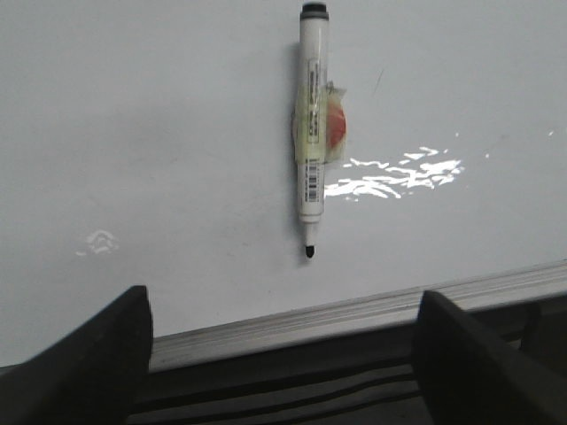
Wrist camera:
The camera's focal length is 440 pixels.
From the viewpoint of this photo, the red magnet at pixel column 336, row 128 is 24.2 cm away.
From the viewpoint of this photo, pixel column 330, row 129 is 24.0 cm away.
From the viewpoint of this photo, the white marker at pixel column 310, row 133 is 23.2 cm away.
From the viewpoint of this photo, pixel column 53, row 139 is 25.7 cm away.
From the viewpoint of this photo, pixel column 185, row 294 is 26.2 cm away.
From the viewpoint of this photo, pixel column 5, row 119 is 25.6 cm away.
